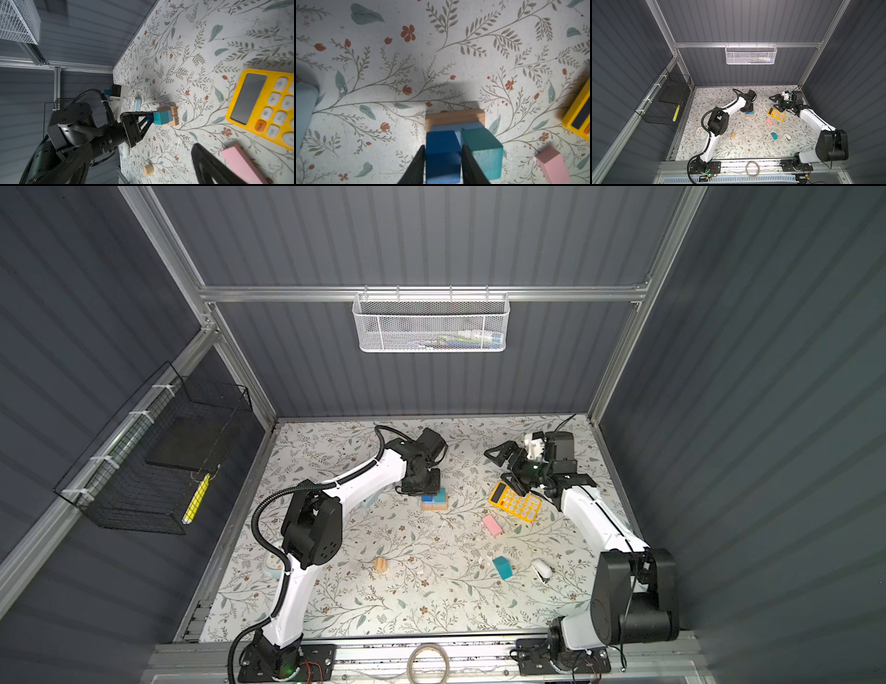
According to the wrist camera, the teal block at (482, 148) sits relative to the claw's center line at 10 millimeters up.
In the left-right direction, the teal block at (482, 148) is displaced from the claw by 33 millimeters to the right.
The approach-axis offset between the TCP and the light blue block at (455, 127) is 27 millimeters.
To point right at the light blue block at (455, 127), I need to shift 15 millimeters to the right and 1 millimeter up.
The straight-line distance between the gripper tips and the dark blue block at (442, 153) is 14 millimeters.
